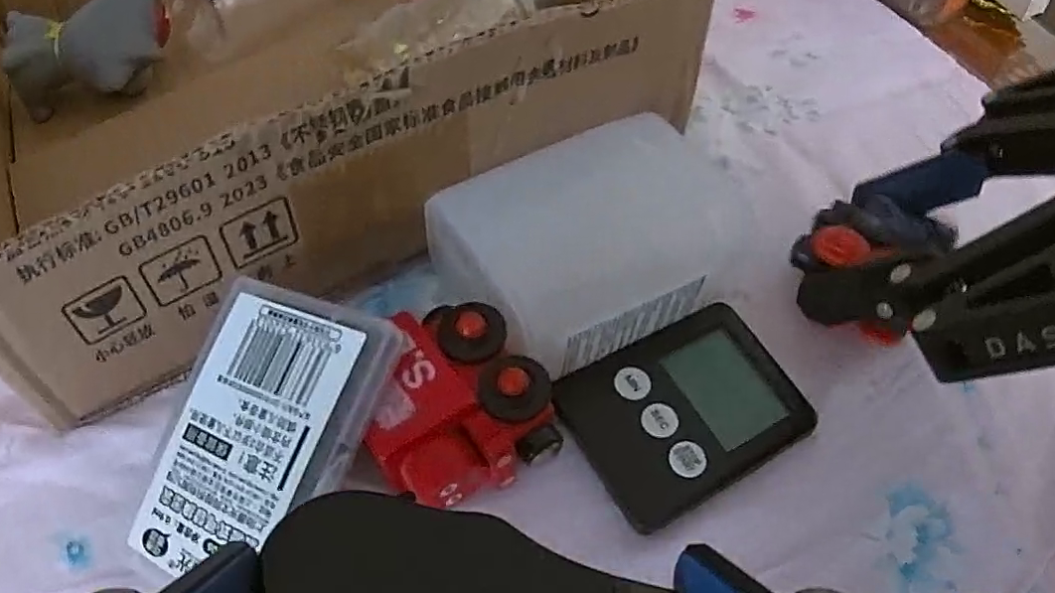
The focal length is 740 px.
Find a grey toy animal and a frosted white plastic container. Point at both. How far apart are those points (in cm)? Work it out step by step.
Grey toy animal: at (91, 45), depth ≈ 25.0 cm
Frosted white plastic container: at (588, 238), depth ≈ 20.0 cm
Difference across the image ≈ 20.8 cm
Depth difference = 25.0 - 20.0 = 5.0 cm
Straight-line distance = √(difference across the image² + depth difference²) = √(20.8² + 5.0²) = 21.4 cm
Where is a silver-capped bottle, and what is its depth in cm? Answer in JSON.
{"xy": [469, 0], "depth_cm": 23.4}
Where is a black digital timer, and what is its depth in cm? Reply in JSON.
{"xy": [687, 412], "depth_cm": 20.7}
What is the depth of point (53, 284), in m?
0.17
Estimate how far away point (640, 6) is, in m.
0.20
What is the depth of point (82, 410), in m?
0.21
